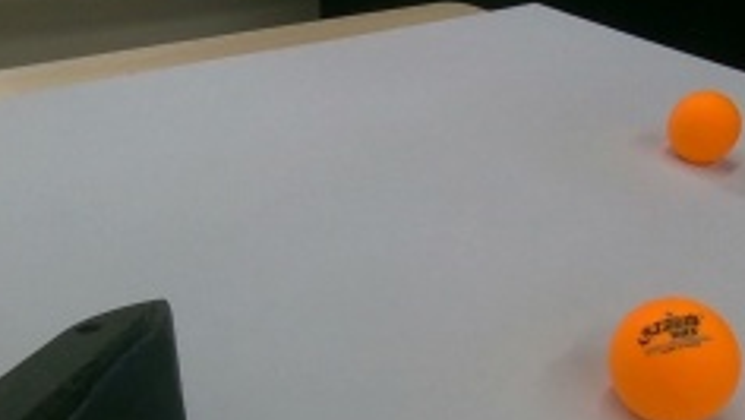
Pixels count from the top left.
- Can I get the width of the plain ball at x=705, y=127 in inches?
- around 1.6 inches
